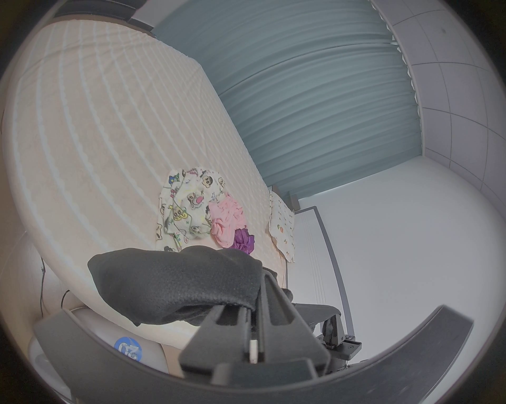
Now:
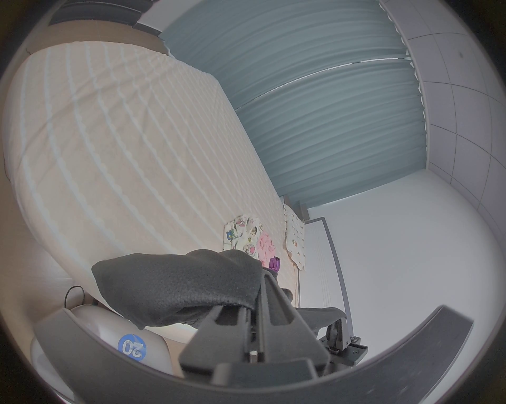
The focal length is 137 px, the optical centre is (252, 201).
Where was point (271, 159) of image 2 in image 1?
[257, 145]
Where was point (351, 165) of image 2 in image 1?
[343, 150]
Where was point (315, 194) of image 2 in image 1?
[306, 184]
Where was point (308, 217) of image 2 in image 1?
[298, 207]
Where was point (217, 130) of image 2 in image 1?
[188, 95]
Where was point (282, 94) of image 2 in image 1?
[267, 77]
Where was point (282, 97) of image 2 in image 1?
[267, 81]
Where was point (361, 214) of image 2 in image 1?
[356, 201]
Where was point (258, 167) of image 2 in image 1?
[238, 145]
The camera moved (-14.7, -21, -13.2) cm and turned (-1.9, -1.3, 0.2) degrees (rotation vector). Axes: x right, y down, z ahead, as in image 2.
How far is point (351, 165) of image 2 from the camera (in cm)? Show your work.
In image 1: (343, 150)
Lens distortion: too large to triangulate
Depth ≈ 156.9 cm
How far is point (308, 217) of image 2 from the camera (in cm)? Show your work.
In image 1: (298, 207)
Lens distortion: small
With the camera's turn undone = (298, 207) rotated by (1.9, 1.3, -0.2) degrees = (301, 202)
Shift in y = 202 - 217 = -15 px
Pixels from centre = 202 - 201 = 1 px
Depth = (focal length * move down - pixels from centre * move ahead) / shift = (137 * (-21) - 1 * (-13.2)) / (-15) = (-2877 - (-13.2)) / (-15) = -2863.8 / (-15) = 190.9 cm
